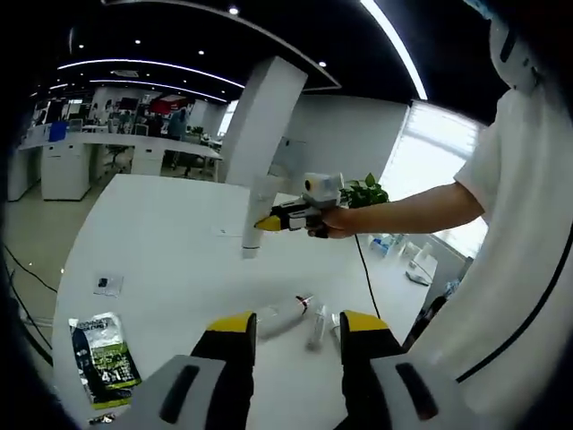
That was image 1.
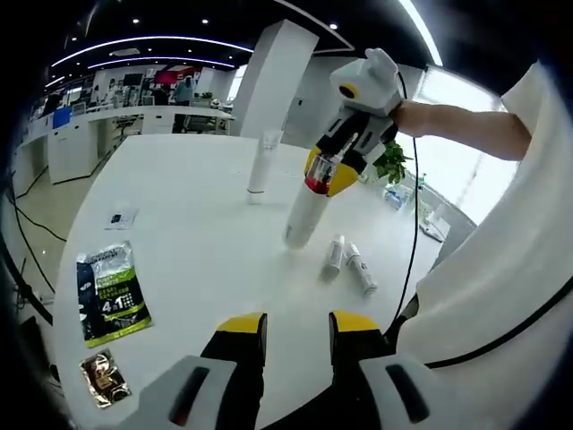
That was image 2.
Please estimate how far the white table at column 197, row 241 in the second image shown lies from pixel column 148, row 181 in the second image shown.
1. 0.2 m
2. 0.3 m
2. 0.3 m
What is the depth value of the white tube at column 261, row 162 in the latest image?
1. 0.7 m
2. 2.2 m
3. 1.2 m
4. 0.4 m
4. 0.4 m
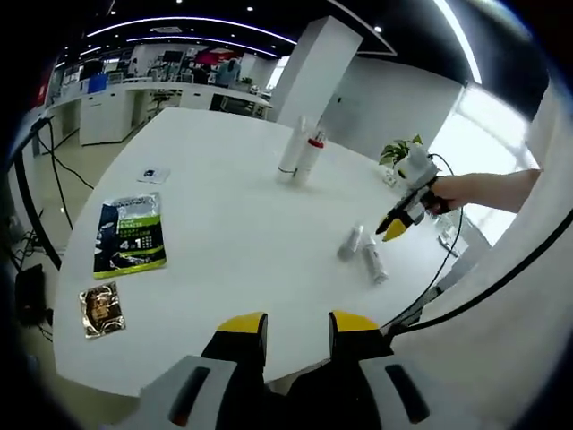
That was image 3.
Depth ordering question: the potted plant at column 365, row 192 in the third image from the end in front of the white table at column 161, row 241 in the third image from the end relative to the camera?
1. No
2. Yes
1. No
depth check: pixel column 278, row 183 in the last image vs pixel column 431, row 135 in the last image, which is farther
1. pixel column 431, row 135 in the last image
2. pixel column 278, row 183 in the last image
1. pixel column 431, row 135 in the last image
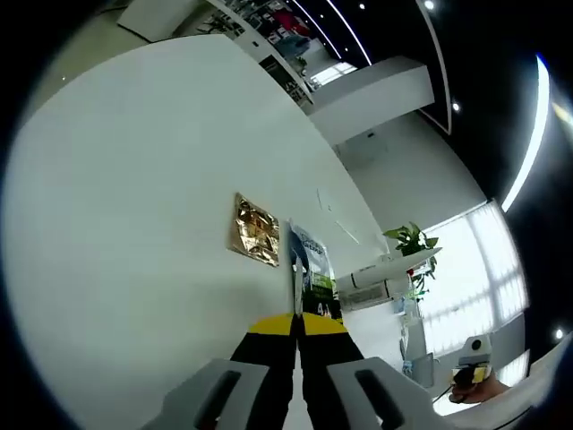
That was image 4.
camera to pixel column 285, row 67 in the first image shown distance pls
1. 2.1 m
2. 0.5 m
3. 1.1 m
1. 2.1 m
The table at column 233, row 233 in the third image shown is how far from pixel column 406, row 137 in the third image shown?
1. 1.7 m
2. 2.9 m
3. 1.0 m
2. 2.9 m
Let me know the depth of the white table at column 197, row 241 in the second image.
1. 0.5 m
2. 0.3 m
2. 0.3 m
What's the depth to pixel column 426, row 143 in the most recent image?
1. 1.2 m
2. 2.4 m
2. 2.4 m
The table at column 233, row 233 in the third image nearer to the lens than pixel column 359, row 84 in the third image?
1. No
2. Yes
2. Yes
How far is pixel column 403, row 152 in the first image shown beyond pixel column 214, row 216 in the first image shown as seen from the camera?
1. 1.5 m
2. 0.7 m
1. 1.5 m
